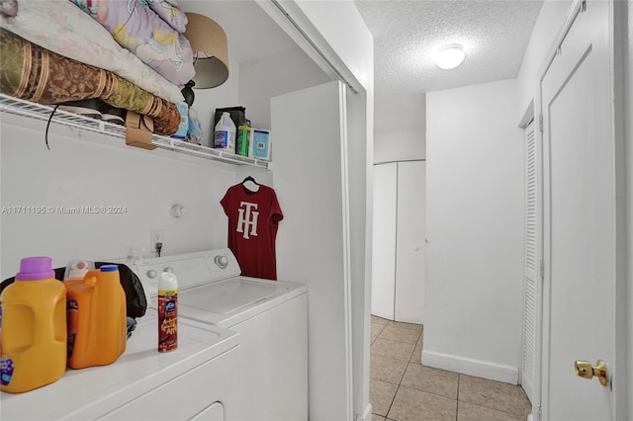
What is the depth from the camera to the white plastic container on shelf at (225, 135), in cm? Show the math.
Opposite edges: (226, 111), (223, 151)
Real span across the view ≈ 27.4 cm
Span in pixels = √((226 − 223)² + (151 − 111)²) = 40 px
Focal length ≈ 290 px
Depth = focal length × real span ÷ span in pixels = 290 × 27.4 ÷ 40 = 198.7 cm
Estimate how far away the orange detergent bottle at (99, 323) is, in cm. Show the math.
Opposite edges: (94, 269), (98, 366)
Real span across the view ≈ 26.3 cm
Span in pixels = √((98 − 94)² + (366 − 269)²) = 97 px
Depth = focal length × real span ÷ span in pixels = 290 × 26.3 ÷ 97 = 78.6 cm
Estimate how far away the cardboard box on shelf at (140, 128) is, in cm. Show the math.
Opposite edges: (140, 114), (140, 148)
Real span across the view ≈ 15.5 cm
Span in pixels = 148 − 114 = 34 px
Depth = focal length × real span ÷ span in pixels = 290 × 15.5 ÷ 34 = 132.2 cm
